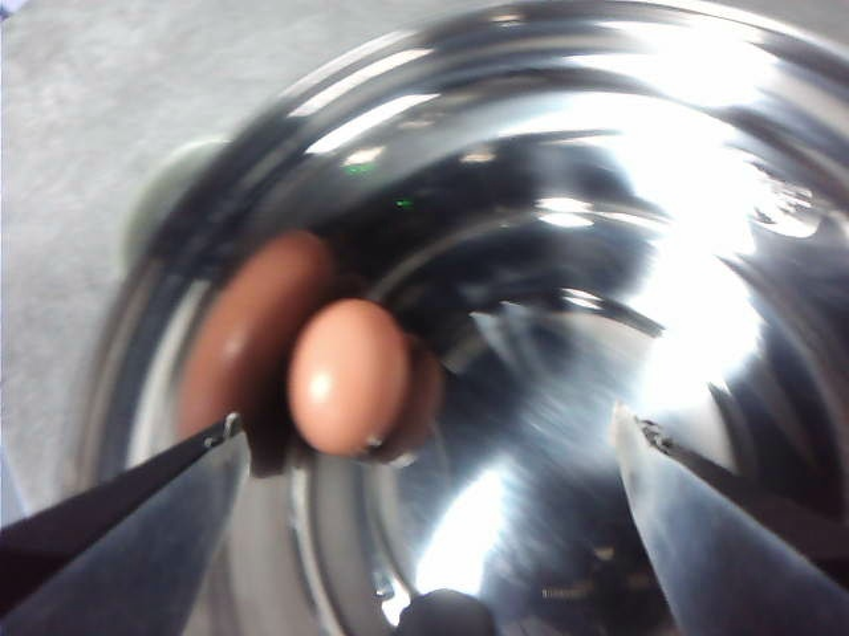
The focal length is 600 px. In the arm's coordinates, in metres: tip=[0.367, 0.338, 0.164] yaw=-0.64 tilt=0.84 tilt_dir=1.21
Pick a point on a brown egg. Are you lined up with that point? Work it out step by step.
Brown egg: pixel (349, 370)
Where the gripper would land if it went straight down: (532, 522)
Error right in the picture ≈ -0.052 m
Error up in the picture ≈ 0.047 m
Picture right, in the arm's axes = (cos(yaw), sin(yaw)) = (cos(-0.64), sin(-0.64)) = (0.802, -0.597)
Picture up, in the arm's axes = (-sin(yaw), cos(yaw)) = (0.597, 0.802)
Move = error right × picture right + error up × picture up = -0.052 × (0.802, -0.597) + 0.047 × (0.597, 0.802) = (-0.014, 0.069) m
New position = tip + move = (0.367, 0.338) + (-0.014, 0.069) = (0.353, 0.407) m
Distance to move = √((-0.014)² + 0.069²) = 0.070 m
Lined up (within 0.02 m)? 0.070 ≥ 0.02, so no
